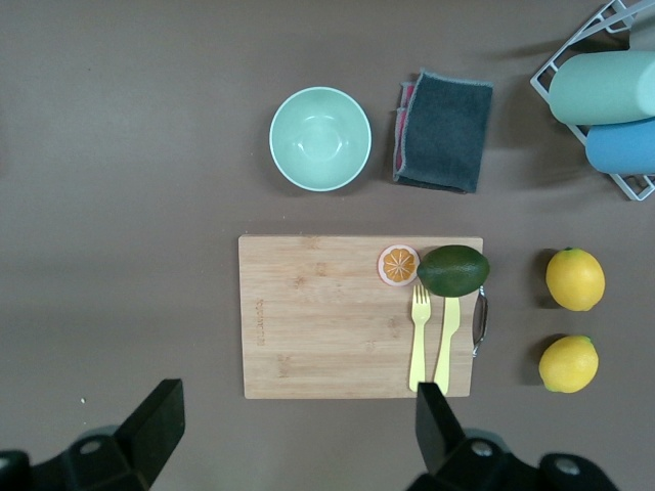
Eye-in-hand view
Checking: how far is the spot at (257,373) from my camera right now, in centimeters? 56.7 cm or so.
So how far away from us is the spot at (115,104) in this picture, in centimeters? About 50.8 cm.
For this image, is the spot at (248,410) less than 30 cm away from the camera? No.
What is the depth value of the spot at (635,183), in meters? Roughly 0.538 m from the viewpoint.
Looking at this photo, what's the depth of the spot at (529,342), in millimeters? Around 579 mm.
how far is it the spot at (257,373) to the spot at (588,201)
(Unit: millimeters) Just about 525 mm.
